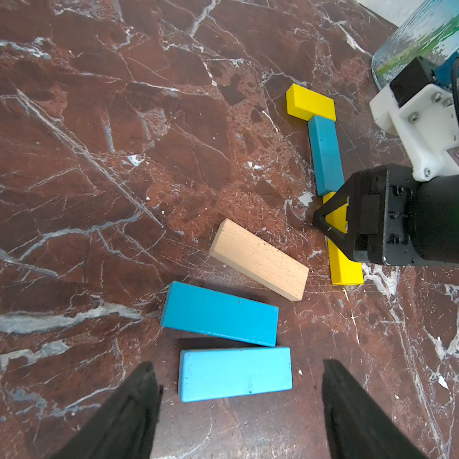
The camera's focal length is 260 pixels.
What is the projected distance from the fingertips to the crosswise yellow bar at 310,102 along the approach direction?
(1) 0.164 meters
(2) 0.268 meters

(2)

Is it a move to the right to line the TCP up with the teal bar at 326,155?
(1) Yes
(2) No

(1)

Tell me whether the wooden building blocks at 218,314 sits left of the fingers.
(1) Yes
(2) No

(1)

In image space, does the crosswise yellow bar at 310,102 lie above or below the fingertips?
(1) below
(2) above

(2)

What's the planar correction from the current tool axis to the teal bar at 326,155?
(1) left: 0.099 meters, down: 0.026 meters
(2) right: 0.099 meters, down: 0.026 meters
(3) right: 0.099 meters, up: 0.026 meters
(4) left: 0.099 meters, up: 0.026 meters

(3)

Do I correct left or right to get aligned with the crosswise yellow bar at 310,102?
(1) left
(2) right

(2)

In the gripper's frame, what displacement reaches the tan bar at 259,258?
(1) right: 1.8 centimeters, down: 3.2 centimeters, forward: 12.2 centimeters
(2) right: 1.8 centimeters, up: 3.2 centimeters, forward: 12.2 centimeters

(1)

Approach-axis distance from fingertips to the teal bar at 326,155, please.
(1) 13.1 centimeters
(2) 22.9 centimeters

(2)

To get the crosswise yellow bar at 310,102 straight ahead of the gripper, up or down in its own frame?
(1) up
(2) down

(1)

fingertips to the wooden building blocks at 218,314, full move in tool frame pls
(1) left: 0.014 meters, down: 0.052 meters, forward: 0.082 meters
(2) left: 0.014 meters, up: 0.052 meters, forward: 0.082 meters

(1)

